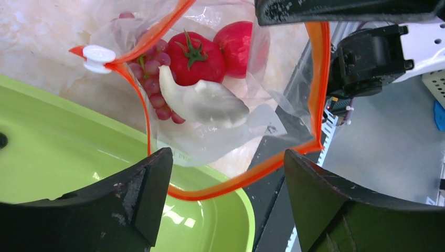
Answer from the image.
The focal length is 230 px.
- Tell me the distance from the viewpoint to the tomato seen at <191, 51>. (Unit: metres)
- 0.261m.
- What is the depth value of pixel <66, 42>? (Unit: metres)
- 0.267m.
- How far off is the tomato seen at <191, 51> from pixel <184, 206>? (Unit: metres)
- 0.196m.
